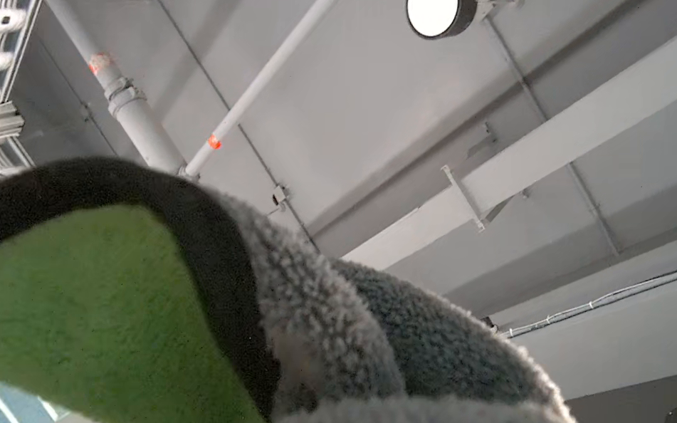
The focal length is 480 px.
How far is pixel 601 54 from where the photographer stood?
5.722 feet

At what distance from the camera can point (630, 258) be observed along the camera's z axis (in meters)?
1.774

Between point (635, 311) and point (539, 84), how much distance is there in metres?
0.866

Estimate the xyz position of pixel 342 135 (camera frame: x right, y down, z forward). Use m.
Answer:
(0.019, -0.319, 2.329)

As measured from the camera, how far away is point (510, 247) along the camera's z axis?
6.923 feet

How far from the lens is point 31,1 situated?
2.109ft

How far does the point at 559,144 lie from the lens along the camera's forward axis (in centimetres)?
160.1

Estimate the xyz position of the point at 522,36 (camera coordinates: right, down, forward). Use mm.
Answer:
(694, -599, 1854)

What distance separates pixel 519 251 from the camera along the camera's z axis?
6.870ft

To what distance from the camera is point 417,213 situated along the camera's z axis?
194.4 cm

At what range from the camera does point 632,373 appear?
1.738 meters

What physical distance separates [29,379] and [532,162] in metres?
1.749

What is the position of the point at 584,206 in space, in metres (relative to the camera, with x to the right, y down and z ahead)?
(0.990, -0.006, 1.906)

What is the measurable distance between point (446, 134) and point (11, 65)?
1.647 meters

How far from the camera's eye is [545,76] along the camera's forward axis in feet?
6.084
